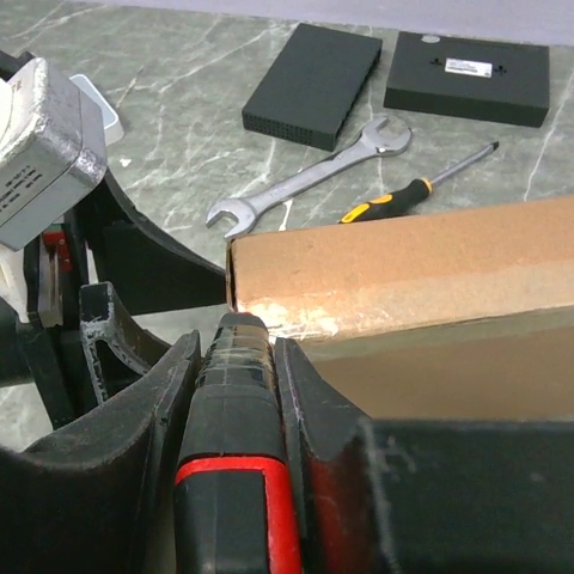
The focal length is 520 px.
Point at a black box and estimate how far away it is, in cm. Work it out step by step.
Position in the image: (459, 77)
Endpoints: (392, 68), (548, 87)
Apparent size = √((548 - 392)² + (87 - 68)²) = 157 px
Real size ≈ 15.6 cm
Distance = focal length · real size / apparent size = 520 · 15.6 / 157 = 51.7 cm
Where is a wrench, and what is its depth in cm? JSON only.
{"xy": [374, 146], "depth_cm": 51.2}
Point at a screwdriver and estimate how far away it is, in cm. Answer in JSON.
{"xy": [389, 206], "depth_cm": 45.1}
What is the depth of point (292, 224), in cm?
47.9
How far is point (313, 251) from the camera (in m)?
0.24
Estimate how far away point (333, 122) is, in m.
0.51
